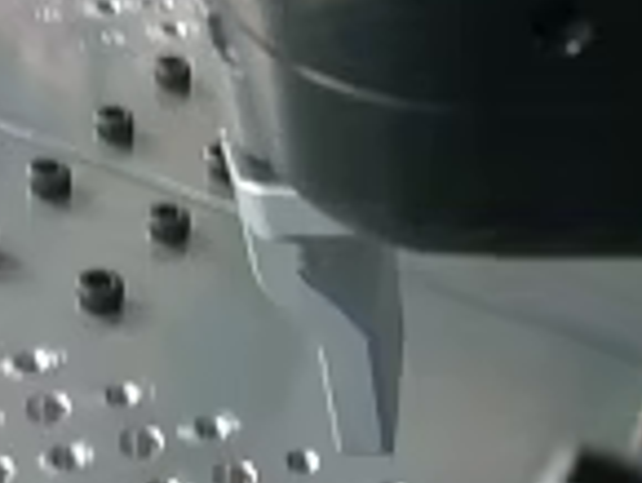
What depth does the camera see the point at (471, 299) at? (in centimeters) Roughly 32.6 centimeters.
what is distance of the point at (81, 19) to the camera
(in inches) Somewhere near 15.9 inches.
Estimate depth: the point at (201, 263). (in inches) It's 12.7 inches away.
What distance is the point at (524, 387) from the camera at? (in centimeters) The point at (524, 387) sits about 30.3 centimeters away.
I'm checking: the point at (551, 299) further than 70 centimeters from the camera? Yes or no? No.
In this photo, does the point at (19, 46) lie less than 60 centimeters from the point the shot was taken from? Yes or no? Yes.
